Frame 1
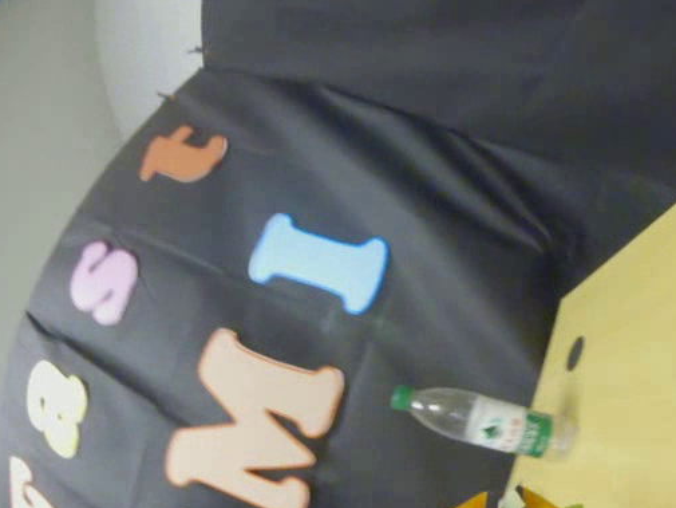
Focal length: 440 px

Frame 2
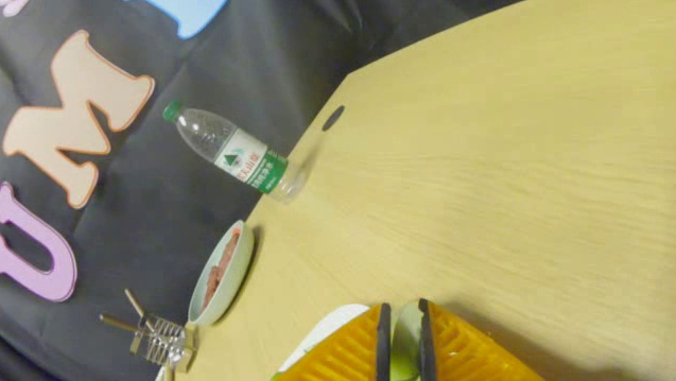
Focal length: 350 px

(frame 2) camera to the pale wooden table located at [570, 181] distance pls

~13.2 cm

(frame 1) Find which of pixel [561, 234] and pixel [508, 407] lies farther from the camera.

pixel [561, 234]

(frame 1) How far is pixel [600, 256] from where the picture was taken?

~86.3 cm

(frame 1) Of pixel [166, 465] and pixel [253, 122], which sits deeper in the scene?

pixel [253, 122]

